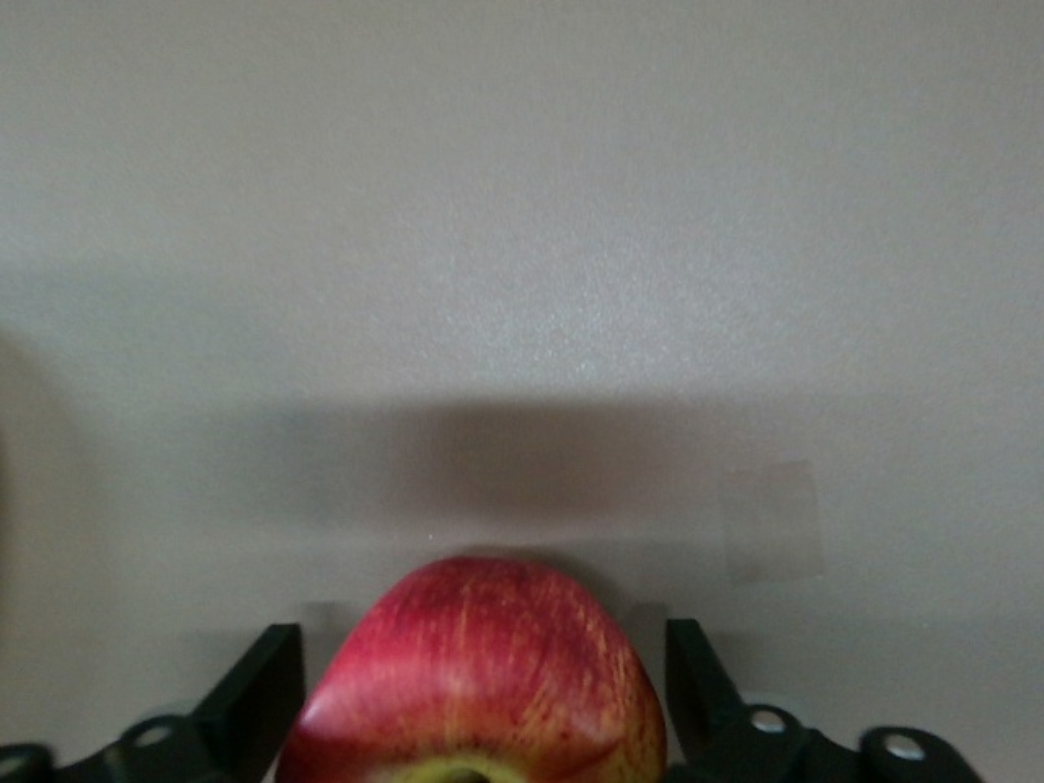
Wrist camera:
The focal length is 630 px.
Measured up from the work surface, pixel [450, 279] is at 0.0 inches.
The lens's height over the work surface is 6.1 inches.
